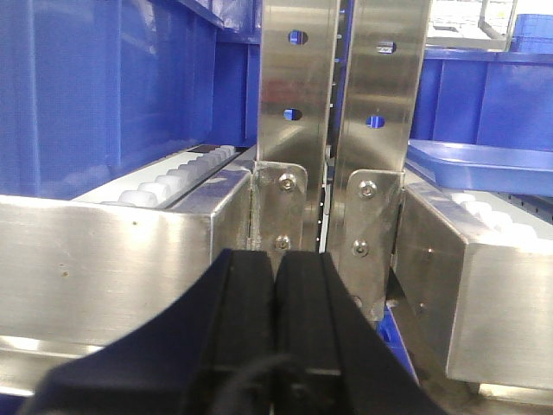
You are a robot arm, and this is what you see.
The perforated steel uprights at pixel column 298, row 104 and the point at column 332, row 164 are 0.050 meters apart.
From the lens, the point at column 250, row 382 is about 0.069 meters away.
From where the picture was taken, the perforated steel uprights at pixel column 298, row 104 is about 0.295 meters away.
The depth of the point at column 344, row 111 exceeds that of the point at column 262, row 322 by 0.209 meters.
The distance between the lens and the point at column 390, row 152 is 0.297 meters.
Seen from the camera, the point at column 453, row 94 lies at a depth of 0.663 meters.
